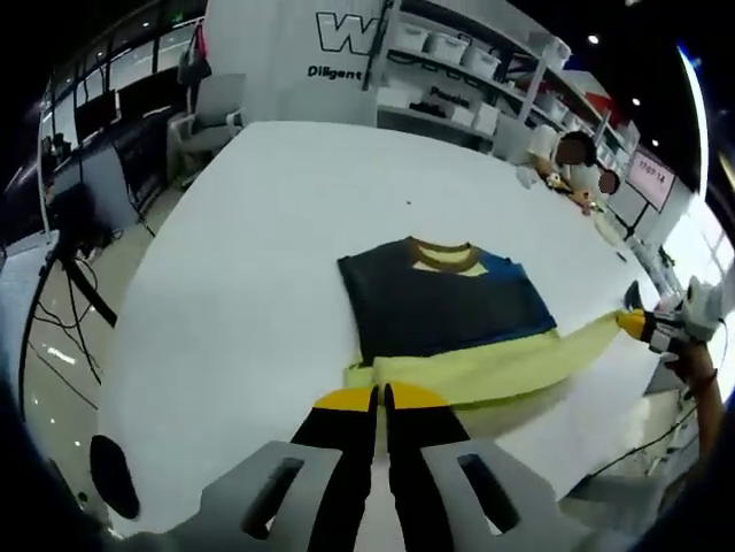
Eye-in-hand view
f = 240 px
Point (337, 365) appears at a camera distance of 24.4cm.
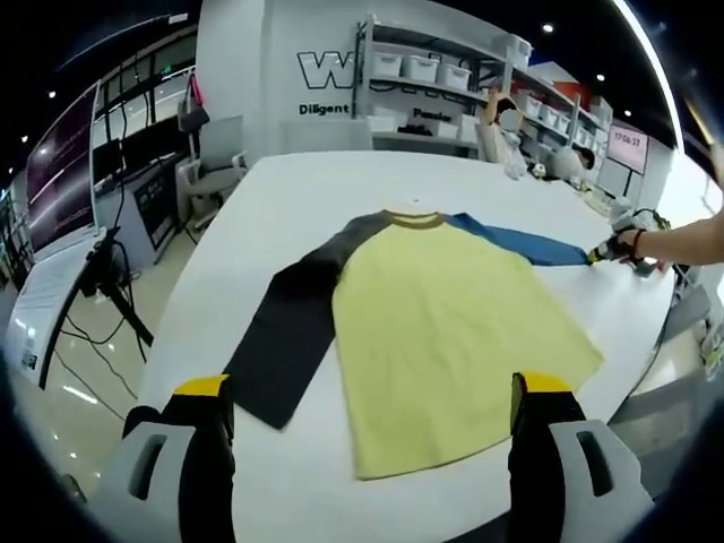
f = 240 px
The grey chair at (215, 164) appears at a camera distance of 169.3cm.
